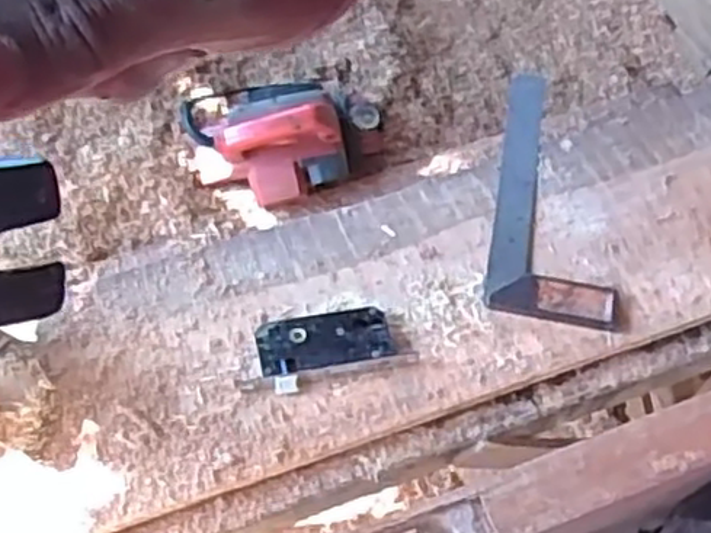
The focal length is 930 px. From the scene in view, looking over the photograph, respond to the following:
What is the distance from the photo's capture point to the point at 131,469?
79.9 cm

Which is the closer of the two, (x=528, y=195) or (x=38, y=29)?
(x=38, y=29)

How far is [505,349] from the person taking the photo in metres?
0.878

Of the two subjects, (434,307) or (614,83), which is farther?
(614,83)

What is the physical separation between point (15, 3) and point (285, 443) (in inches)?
26.96

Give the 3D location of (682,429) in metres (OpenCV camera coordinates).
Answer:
(0.148, 0.074, 0.433)

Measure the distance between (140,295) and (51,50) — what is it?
2.436 feet

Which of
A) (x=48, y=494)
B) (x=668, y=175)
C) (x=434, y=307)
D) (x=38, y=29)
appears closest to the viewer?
(x=38, y=29)

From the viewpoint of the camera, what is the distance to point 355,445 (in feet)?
2.728

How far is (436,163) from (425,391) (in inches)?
22.65

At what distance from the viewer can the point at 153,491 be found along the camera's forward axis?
79.3cm

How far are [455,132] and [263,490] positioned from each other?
82.3cm

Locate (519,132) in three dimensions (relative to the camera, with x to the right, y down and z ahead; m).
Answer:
(0.173, -0.141, 0.994)

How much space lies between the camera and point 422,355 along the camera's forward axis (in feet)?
2.853

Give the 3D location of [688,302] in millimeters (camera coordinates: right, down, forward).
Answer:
(318, 35, 914)

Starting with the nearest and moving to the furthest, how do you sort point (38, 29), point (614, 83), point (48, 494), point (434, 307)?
1. point (38, 29)
2. point (48, 494)
3. point (434, 307)
4. point (614, 83)

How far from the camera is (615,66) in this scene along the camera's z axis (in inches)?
61.63

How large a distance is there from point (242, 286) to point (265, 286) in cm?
2.3

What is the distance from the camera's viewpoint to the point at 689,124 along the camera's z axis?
40.52 inches

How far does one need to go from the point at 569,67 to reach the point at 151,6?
4.813ft

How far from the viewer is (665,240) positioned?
951 mm

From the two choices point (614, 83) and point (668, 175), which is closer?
point (668, 175)

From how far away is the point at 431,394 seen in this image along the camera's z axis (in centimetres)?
85.1
